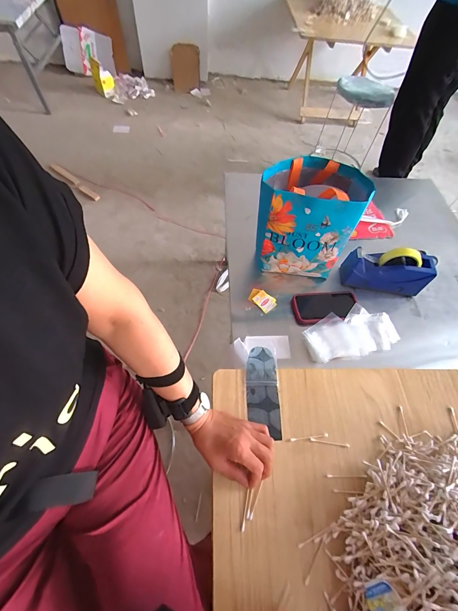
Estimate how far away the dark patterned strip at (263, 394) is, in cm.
54.8
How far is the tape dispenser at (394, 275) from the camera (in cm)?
72.5
